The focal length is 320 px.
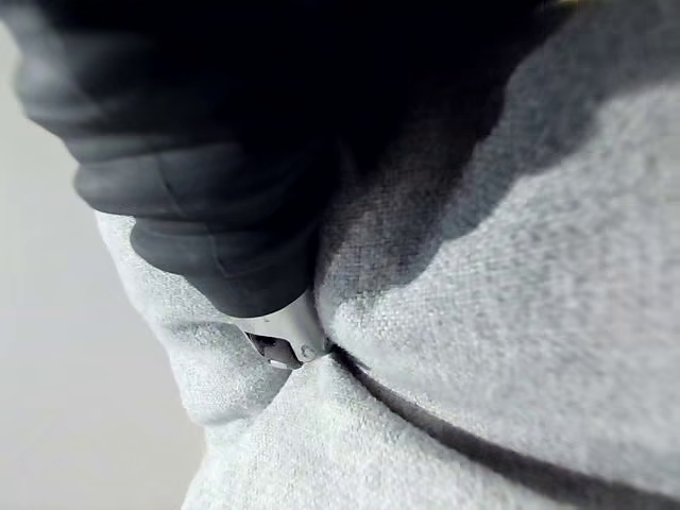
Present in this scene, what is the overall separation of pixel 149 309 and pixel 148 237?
0.158 feet

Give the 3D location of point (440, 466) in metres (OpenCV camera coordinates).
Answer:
(0.022, 0.040, 0.064)

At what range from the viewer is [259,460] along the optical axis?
0.324 feet

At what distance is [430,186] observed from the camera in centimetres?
6.4

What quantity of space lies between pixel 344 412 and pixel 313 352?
0.84 inches

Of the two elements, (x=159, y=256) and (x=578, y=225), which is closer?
(x=578, y=225)

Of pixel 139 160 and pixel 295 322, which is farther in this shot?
pixel 295 322

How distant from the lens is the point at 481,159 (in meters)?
0.06

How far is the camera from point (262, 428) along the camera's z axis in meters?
0.11

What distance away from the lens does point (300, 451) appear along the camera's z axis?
8.7 cm

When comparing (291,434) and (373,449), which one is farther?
(291,434)

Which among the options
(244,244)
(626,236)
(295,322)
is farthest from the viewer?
(295,322)

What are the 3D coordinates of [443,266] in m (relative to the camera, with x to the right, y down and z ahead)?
(0.021, 0.000, 0.061)

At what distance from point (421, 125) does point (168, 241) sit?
58 millimetres

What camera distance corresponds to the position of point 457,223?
2.37 inches

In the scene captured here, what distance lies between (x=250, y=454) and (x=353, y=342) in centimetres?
6.2

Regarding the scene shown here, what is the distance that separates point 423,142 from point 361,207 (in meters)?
0.02

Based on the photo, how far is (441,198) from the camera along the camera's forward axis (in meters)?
0.06

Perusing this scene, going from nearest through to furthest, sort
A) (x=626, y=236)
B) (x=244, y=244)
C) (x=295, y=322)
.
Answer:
(x=626, y=236), (x=244, y=244), (x=295, y=322)

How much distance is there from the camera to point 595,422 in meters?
0.05

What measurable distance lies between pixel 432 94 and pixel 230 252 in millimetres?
52

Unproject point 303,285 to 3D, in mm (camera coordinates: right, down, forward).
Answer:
(-7, 4, 78)

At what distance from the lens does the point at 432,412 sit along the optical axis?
0.226 feet
